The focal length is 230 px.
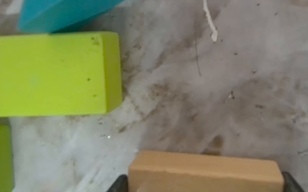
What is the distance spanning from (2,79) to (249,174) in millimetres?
101

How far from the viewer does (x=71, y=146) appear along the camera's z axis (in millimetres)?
119

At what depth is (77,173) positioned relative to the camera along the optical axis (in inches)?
4.75

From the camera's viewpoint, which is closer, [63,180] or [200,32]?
[200,32]

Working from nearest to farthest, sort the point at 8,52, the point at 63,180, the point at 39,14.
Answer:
the point at 39,14, the point at 8,52, the point at 63,180

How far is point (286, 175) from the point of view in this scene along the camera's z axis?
0.089m

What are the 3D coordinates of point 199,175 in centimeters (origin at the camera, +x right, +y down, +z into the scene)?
(1.8, 2.7, 8.9)

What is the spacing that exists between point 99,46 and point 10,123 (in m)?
0.062

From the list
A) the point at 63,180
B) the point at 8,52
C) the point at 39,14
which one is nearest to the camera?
the point at 39,14

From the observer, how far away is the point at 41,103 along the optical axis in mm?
101

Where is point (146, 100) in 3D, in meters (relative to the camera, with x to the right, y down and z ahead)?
(-0.002, 0.001, 0.105)

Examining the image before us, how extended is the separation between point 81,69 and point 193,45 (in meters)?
0.044

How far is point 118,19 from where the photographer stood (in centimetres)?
10.2

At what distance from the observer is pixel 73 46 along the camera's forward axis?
9.3 centimetres

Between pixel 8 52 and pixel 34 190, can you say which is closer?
pixel 8 52

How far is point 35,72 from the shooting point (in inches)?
3.91

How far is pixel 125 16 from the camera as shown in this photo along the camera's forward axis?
101 mm

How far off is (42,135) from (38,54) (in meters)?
0.040

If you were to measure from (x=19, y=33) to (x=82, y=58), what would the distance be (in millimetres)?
42

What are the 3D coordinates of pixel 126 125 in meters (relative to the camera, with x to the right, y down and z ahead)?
(-0.011, 0.011, 0.110)

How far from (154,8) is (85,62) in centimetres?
3.4

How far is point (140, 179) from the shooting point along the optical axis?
0.314 ft
